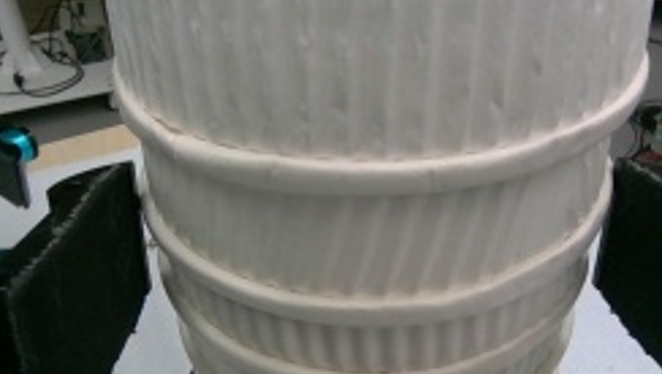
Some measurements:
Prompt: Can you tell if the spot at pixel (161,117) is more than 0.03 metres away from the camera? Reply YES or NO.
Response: YES

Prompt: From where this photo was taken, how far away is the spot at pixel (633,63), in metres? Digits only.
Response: 0.07

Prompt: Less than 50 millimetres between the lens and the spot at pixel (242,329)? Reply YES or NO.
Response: NO

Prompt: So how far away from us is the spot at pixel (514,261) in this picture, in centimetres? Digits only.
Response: 7

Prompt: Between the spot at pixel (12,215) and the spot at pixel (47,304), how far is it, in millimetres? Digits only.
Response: 416

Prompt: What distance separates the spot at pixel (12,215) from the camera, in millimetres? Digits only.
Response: 437

